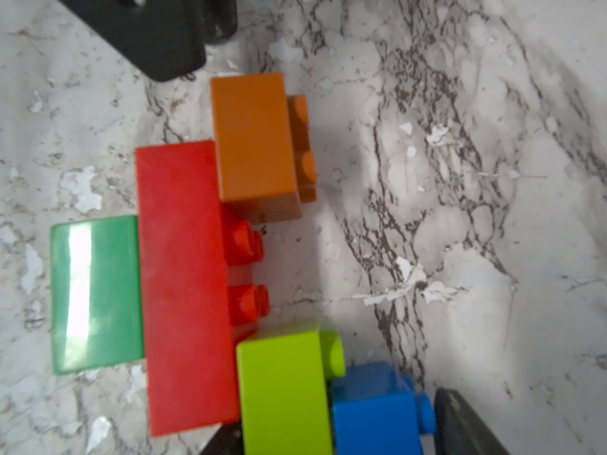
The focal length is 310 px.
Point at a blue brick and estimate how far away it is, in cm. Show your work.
Position in the image: (383, 414)
Endpoints: (337, 447), (419, 435)
Apparent size = √((419 − 337)² + (447 − 435)²) = 83 px
Actual size ≈ 2.0 cm
Depth = focal length × actual size / apparent size = 310 × 2.0 / 83 = 7.5 cm
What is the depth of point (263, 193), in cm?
7.8
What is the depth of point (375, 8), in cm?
12.5
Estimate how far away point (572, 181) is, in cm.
12.0
